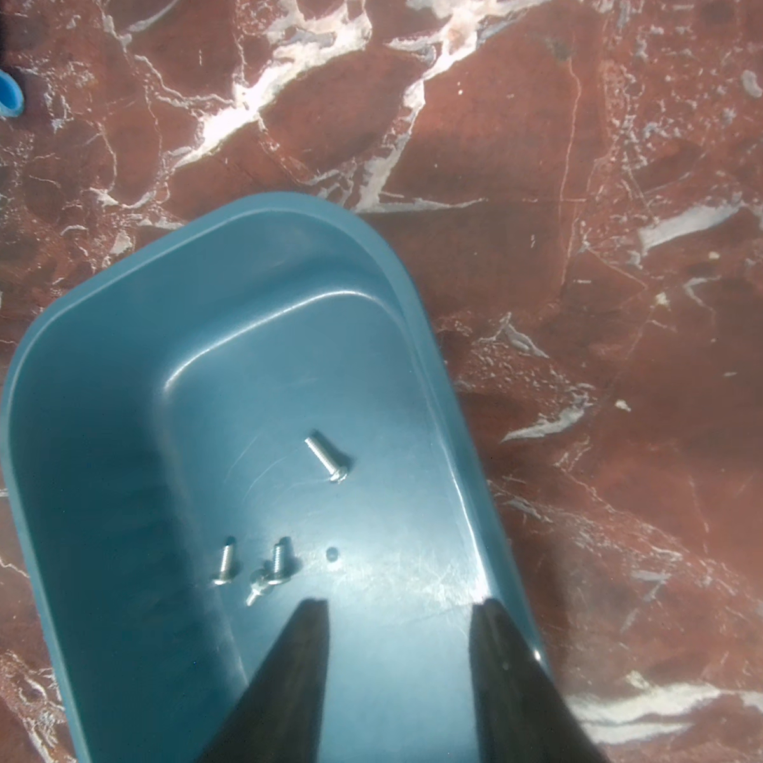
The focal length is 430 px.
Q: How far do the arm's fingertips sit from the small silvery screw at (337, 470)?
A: 10.0 centimeters
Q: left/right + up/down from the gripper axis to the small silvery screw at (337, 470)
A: left by 2.8 centimeters and down by 3.2 centimeters
